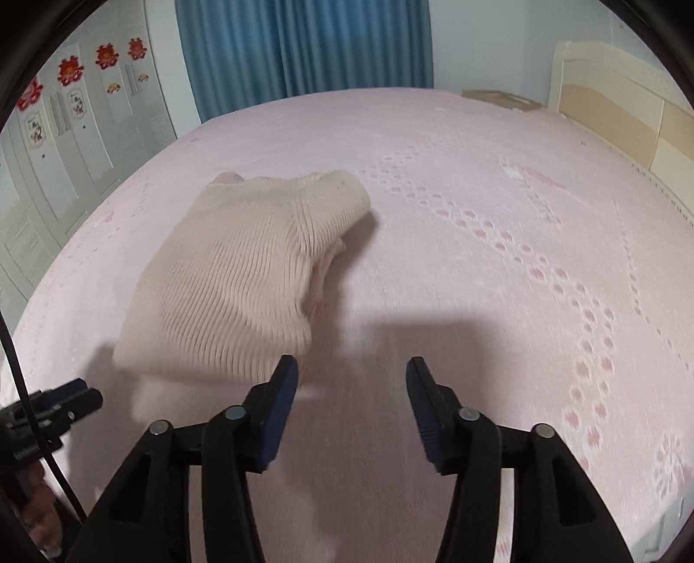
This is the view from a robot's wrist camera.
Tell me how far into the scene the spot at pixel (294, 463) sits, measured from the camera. approx. 135 mm
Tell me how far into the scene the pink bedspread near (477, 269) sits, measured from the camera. approx. 229 mm
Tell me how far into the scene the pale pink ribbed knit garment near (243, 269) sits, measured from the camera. approx. 166 mm
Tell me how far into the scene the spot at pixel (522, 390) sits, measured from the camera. approx. 151 mm
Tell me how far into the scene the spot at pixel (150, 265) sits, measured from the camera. approx. 197 mm
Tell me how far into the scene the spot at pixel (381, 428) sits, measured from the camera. approx. 147 mm
